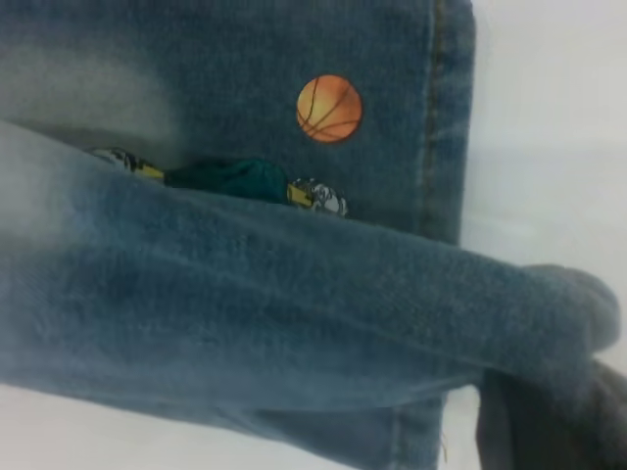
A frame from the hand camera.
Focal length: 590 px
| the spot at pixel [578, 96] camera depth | 10.1in |
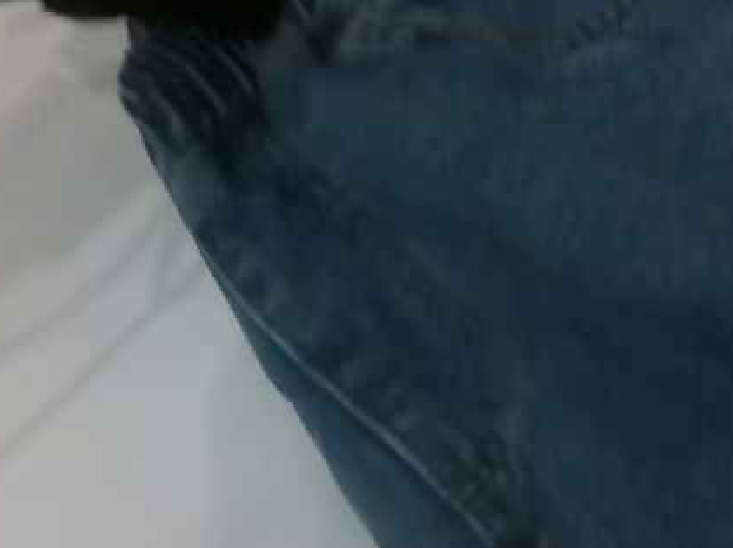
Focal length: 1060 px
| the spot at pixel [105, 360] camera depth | 12.7in |
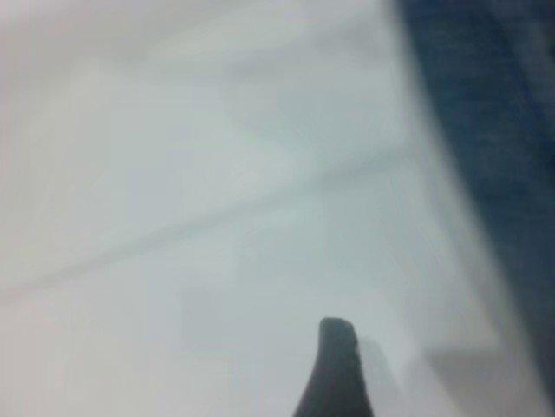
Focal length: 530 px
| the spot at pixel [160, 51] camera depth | 9.9in |
